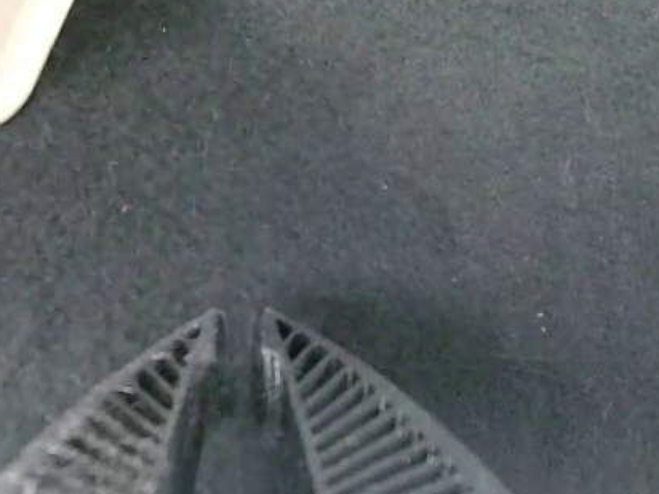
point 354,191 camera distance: 14.6 centimeters
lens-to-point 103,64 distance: 14.6 centimeters
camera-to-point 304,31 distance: 15.3 centimeters
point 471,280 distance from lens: 14.5 centimeters
